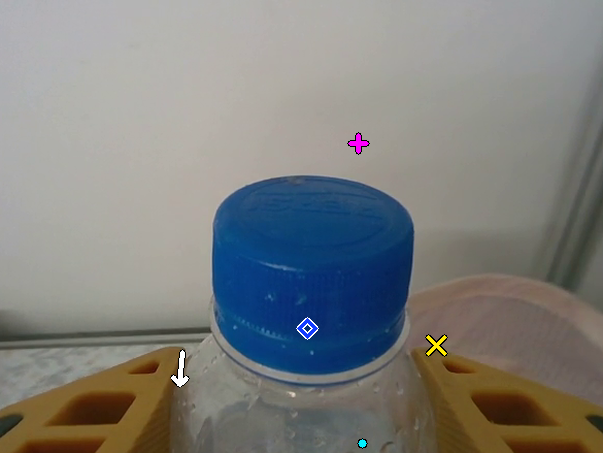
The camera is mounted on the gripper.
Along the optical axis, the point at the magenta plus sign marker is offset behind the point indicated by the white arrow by 41.0 cm.
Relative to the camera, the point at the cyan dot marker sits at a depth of 7.4 cm.
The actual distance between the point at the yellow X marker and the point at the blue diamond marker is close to 32.6 cm.
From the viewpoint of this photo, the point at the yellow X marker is 35.9 cm away.
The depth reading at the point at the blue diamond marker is 6.8 cm.
